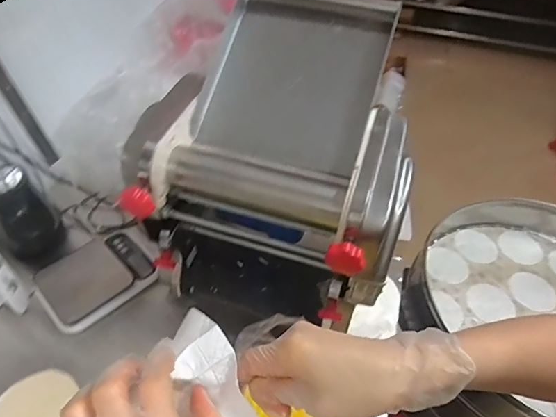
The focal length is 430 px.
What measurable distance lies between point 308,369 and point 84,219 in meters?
0.733

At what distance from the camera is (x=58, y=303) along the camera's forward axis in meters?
0.740

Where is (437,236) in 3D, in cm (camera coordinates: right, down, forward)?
(39.3, 6.9, 106.3)

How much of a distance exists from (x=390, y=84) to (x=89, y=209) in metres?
1.260

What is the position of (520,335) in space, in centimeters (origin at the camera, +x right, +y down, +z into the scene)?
(19.6, 10.3, 35.2)

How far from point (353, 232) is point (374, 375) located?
0.227 m

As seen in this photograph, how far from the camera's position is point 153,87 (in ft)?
3.315

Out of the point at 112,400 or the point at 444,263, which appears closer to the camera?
the point at 112,400

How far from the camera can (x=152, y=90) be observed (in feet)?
3.301

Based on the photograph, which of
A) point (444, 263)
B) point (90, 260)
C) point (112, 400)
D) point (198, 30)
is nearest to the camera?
point (112, 400)

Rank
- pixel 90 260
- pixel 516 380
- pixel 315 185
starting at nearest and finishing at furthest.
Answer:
pixel 516 380 → pixel 315 185 → pixel 90 260

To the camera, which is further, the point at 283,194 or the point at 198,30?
the point at 198,30

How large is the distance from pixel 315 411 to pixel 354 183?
0.277 metres

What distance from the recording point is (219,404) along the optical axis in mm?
324

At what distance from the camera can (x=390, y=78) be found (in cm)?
168.6

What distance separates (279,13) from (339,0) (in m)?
0.106

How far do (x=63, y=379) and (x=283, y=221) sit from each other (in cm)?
45.2

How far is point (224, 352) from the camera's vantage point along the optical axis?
321 millimetres

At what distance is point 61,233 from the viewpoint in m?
0.888

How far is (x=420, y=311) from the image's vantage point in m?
0.834

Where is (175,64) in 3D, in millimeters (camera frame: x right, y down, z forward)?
(-285, -401, 1170)

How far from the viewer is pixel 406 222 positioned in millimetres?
1607

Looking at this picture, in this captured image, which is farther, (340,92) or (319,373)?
(340,92)
